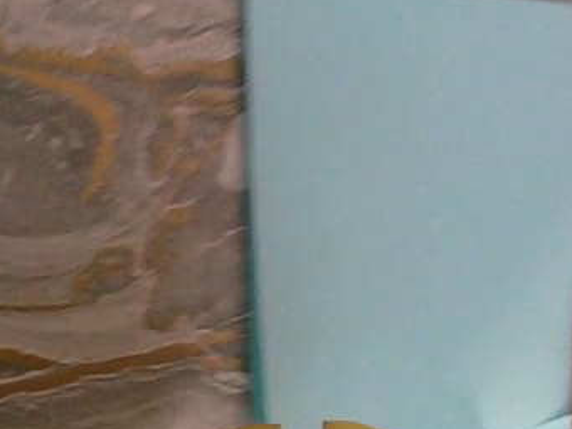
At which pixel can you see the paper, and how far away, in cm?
(416, 192), 12.8 cm

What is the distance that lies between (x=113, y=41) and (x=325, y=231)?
0.158 ft

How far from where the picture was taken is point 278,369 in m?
0.113

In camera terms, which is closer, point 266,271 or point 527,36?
point 266,271

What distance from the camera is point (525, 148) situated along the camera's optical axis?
0.485 ft

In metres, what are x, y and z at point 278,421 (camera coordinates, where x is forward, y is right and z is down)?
(0.115, -0.001, 0.036)

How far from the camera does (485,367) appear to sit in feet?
0.492

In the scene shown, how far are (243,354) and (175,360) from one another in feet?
0.040

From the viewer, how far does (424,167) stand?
0.421 feet

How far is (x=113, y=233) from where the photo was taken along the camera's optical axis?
0.302 ft

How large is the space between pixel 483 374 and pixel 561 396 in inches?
1.49

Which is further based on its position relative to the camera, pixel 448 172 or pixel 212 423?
pixel 448 172

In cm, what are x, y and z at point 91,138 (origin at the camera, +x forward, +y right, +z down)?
(8.8, -2.6, -1.0)

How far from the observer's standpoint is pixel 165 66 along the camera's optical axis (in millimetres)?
93

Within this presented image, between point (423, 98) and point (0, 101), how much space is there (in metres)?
0.076

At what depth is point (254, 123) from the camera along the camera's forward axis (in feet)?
0.339

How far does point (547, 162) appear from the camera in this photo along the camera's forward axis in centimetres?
15.4

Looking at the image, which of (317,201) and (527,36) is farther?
(527,36)
